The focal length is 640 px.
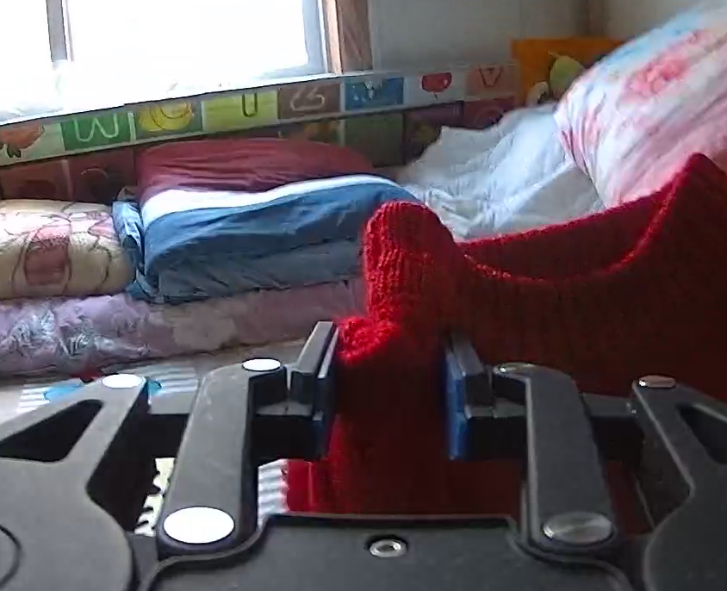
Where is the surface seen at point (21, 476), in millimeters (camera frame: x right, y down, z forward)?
(-42, 24, 68)

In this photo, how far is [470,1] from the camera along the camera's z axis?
1.62m

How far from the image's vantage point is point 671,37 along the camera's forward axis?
98.8 cm

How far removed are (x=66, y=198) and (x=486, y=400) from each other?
4.919 ft

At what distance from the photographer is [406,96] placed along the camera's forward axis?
1607 mm

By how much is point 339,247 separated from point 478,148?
503mm

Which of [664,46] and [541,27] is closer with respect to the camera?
[664,46]

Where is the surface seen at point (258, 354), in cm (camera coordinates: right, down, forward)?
(-17.5, 10.1, 106.8)

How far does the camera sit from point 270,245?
115.1 cm

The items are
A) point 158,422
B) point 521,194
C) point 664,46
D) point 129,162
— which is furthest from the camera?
point 129,162

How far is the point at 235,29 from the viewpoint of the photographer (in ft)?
4.99

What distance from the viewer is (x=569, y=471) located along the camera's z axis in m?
0.07

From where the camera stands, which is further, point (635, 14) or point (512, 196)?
point (635, 14)

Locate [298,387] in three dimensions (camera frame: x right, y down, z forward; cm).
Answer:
(-1.1, 1.5, 10.6)

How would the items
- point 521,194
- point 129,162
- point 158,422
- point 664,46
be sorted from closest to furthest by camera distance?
point 158,422 → point 664,46 → point 521,194 → point 129,162

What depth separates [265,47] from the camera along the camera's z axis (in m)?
1.56

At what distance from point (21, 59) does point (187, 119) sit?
47.4 centimetres

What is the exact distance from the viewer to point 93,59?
1.42 metres

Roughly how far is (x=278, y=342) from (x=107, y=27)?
37.03 inches

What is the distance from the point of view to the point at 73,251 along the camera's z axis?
1.12m

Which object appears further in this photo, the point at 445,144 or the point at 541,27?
the point at 541,27

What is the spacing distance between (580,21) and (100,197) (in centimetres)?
146.4

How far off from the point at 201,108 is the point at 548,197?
32.55 inches
